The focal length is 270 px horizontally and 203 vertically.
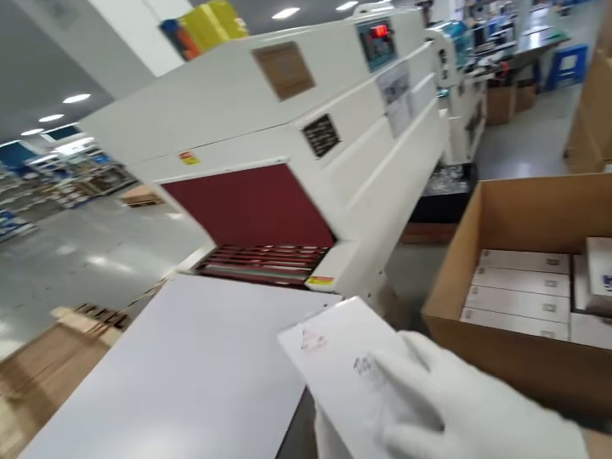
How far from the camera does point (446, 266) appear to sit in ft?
1.72

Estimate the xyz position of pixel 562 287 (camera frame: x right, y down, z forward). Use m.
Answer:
(0.806, 0.237, 0.689)

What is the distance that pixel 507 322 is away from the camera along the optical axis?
673mm

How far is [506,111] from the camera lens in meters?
2.52

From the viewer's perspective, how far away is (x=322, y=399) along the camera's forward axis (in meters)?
0.23

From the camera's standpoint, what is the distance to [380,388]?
0.22 m

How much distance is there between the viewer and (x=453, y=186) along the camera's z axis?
56.59 inches

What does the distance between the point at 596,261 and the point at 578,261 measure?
142mm

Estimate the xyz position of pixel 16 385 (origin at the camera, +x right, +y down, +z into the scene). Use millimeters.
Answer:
(-1851, 1363, 1976)

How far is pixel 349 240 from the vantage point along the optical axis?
0.68 m

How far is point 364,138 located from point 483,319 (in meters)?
0.79

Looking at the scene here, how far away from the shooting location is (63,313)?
2.30 m

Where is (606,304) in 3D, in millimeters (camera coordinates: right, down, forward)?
(783, 255, 541)

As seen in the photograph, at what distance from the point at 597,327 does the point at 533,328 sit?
154 mm

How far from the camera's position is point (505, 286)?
2.506 ft

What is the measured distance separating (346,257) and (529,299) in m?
0.62
